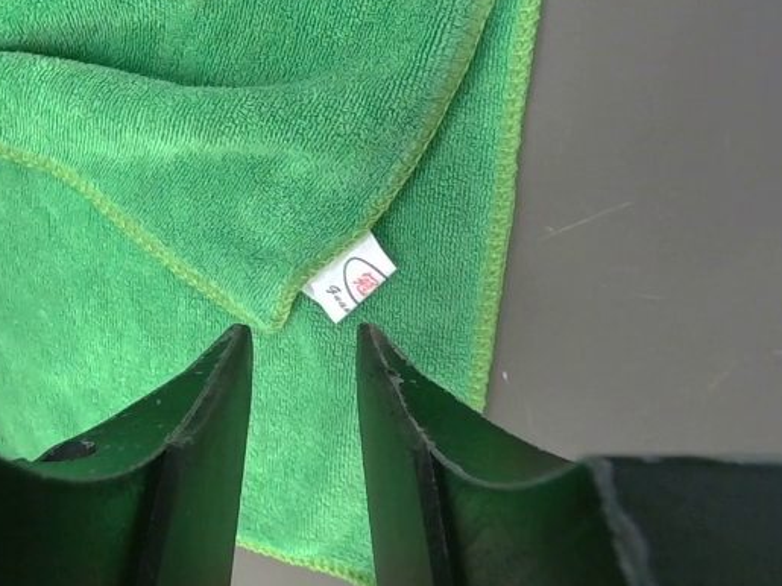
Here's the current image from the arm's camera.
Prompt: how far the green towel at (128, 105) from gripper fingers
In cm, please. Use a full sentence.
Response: The gap between the jaw tips and the green towel at (128, 105) is about 8.1 cm.

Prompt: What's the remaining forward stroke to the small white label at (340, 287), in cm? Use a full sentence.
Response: Depth-wise, along the approach, the small white label at (340, 287) lies in front of the fingers by 2.6 cm.

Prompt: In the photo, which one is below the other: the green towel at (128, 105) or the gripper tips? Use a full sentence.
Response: The gripper tips appear below the green towel at (128, 105) in the photo.

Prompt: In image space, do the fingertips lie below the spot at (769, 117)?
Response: Yes.

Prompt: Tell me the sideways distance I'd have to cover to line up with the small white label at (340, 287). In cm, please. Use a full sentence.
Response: Measured left/right from the fingertips, the small white label at (340, 287) sits 1.0 cm to the right.

